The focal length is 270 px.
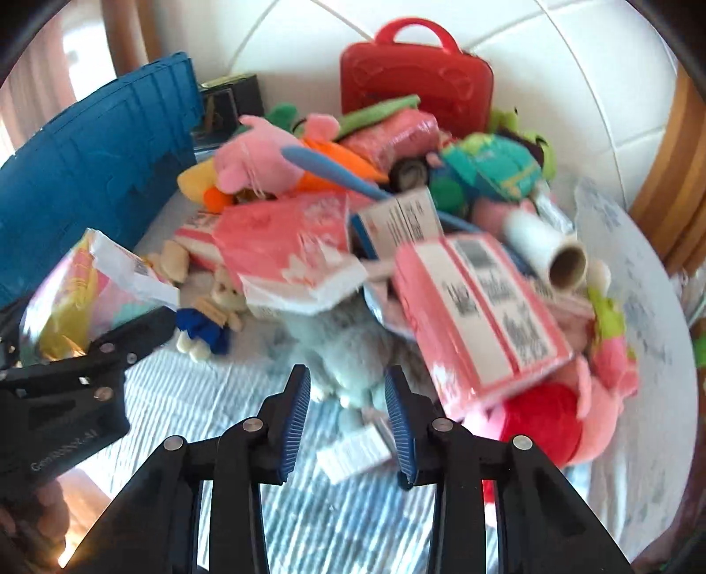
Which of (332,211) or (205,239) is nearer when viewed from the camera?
(332,211)

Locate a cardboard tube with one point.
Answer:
[569,265]

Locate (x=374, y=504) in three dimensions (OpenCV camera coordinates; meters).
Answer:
(0.024, 0.187, 0.192)

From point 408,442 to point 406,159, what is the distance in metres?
0.350

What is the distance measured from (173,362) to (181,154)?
428mm

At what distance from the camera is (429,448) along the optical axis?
66 millimetres

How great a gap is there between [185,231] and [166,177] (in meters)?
0.209

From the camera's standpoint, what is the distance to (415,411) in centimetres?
8.1

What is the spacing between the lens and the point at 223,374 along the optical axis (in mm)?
269

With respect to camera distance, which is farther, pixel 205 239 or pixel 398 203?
pixel 205 239

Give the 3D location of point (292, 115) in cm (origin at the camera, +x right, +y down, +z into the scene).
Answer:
(-8.2, -26.8, 32.5)

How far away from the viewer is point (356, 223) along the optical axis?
0.741 ft

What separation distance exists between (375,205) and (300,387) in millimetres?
179

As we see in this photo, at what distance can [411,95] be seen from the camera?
0.394 meters

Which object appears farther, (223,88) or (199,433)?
(223,88)

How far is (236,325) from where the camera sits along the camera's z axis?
29.6 centimetres

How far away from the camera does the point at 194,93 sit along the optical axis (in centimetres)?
38.4

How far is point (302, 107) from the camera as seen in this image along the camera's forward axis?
2.019ft
